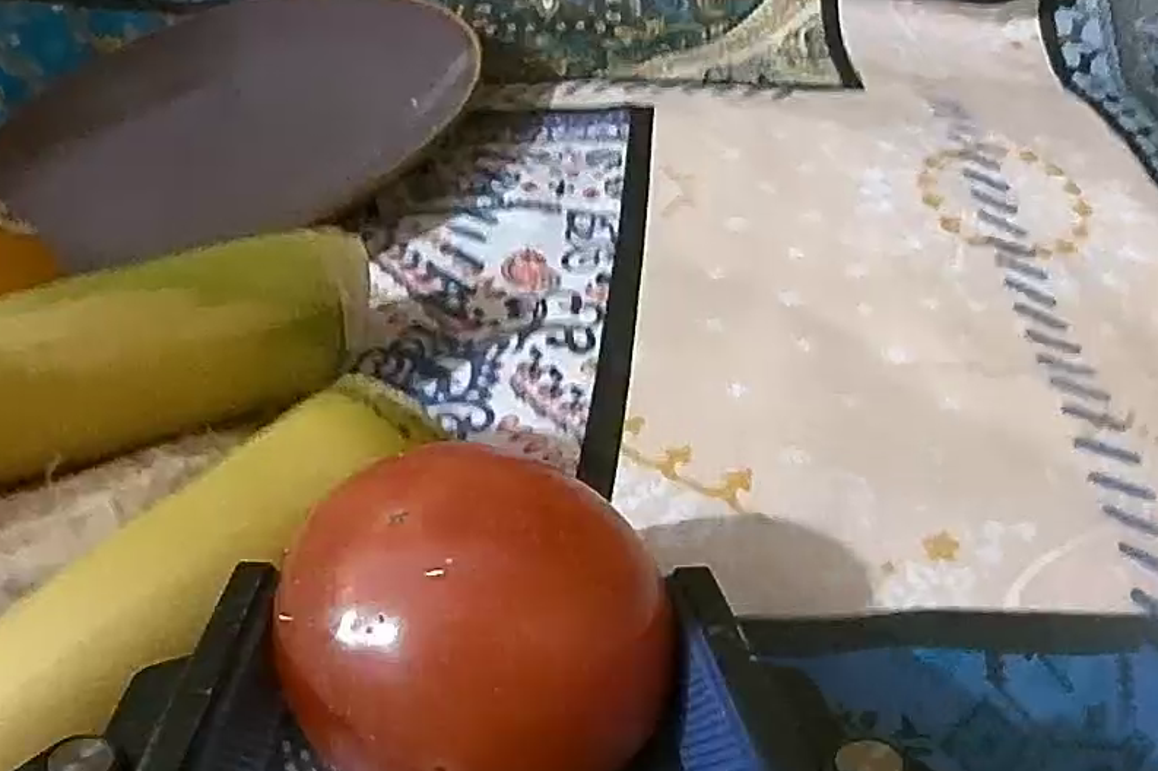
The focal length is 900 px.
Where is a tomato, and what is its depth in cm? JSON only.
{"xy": [472, 618], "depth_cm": 9.0}
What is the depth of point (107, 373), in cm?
16.1
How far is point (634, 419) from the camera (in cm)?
17.7
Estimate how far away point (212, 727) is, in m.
0.082
